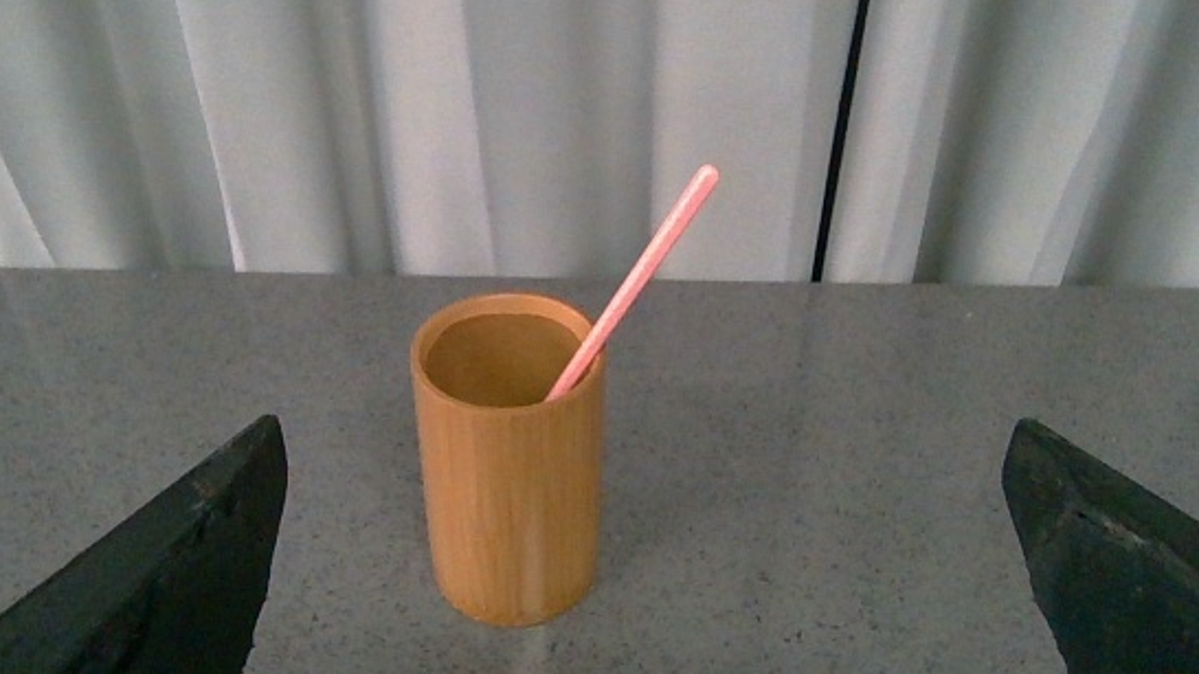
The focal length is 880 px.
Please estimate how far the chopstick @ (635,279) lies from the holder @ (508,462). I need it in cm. ~9cm
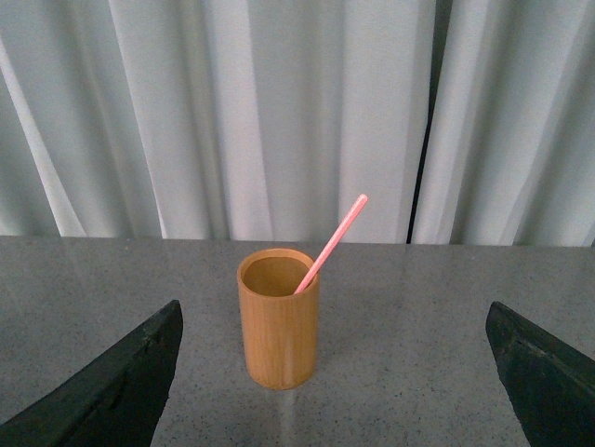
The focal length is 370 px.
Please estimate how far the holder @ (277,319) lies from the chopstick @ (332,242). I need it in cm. ~9cm
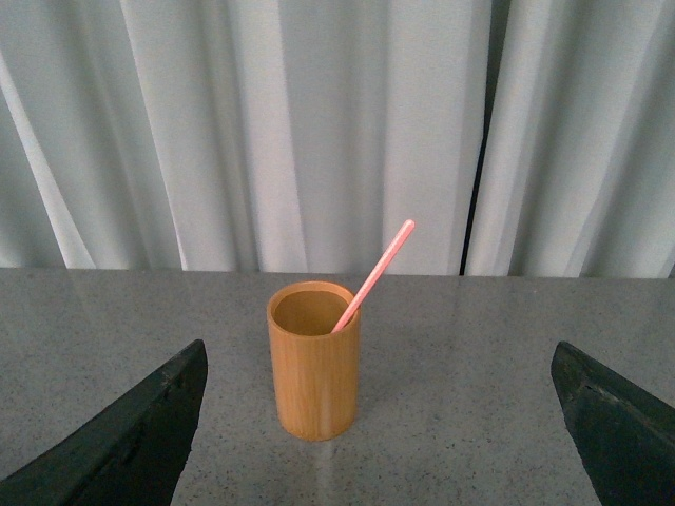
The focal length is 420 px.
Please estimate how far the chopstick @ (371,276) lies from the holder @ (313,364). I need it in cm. ~8cm
